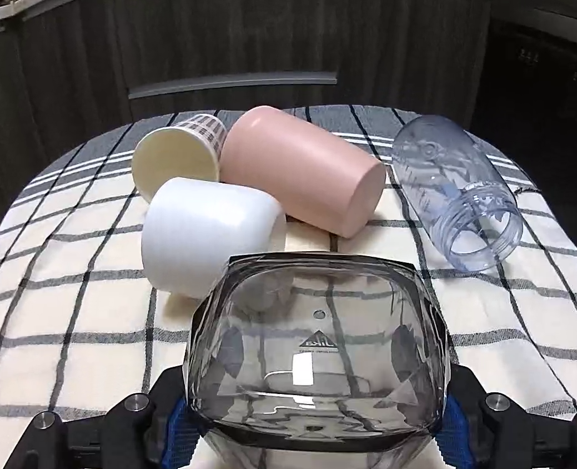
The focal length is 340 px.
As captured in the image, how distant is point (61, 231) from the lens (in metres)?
0.26

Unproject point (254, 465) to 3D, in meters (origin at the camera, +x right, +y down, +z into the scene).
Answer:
(-0.010, 0.062, 0.077)

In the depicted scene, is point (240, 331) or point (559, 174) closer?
point (240, 331)

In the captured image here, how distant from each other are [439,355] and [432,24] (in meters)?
0.94

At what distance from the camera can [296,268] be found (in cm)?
9.4

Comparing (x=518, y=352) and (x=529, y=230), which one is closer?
(x=518, y=352)

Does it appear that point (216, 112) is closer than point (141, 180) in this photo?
No

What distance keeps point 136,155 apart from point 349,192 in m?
0.17

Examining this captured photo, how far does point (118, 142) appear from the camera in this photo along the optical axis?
40.7 cm

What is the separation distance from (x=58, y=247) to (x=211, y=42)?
74.2 centimetres

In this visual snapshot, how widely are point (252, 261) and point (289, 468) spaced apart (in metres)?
0.06

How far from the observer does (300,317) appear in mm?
85

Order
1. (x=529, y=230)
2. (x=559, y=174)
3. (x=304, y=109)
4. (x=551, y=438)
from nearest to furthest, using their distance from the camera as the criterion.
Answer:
(x=551, y=438), (x=529, y=230), (x=304, y=109), (x=559, y=174)

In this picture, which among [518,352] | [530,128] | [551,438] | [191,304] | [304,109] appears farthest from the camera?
[530,128]

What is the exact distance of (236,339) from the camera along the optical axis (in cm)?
8.3

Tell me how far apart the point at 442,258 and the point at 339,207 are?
83 mm

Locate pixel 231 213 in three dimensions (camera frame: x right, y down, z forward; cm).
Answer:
(-2.8, -1.0, 16.5)

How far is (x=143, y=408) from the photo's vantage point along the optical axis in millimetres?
72

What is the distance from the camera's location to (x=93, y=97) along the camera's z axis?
85.0 centimetres

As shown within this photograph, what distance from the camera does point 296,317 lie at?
0.280ft

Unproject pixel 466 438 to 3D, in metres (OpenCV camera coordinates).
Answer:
(0.040, 0.047, 0.061)

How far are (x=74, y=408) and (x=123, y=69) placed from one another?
0.94 m

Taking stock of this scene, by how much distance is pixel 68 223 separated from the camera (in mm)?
269
